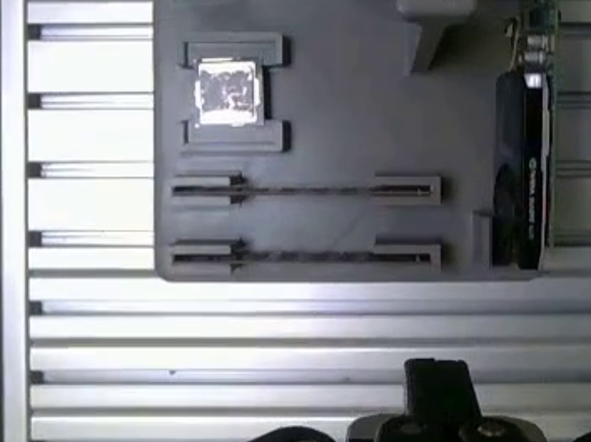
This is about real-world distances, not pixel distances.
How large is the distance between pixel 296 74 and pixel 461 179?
0.108 meters

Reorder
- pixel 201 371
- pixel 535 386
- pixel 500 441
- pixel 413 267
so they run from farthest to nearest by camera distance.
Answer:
pixel 201 371
pixel 535 386
pixel 413 267
pixel 500 441

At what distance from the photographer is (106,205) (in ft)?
1.288

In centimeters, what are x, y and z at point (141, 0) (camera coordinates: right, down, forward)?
(-8.7, -12.5, 38.1)

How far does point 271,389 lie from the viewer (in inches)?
15.22

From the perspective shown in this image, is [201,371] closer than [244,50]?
No

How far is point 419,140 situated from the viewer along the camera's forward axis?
35.7 centimetres

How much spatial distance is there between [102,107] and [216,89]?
7.2 cm

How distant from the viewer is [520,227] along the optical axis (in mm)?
287

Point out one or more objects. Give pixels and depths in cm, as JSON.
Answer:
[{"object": "grey holder tray", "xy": [338, 105], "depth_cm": 36.3}, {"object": "small square chip", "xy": [226, 90], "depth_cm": 35.9}]

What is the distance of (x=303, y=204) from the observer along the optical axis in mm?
369

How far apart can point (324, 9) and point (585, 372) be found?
25.1 centimetres

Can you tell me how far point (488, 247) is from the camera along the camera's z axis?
0.345 meters

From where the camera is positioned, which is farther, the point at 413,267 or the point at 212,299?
the point at 212,299

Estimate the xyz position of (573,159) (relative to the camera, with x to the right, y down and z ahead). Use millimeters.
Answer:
(156, -34, 353)

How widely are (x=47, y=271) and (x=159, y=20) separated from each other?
0.156 metres

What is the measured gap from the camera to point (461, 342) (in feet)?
1.208

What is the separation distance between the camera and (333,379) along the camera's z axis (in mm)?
381
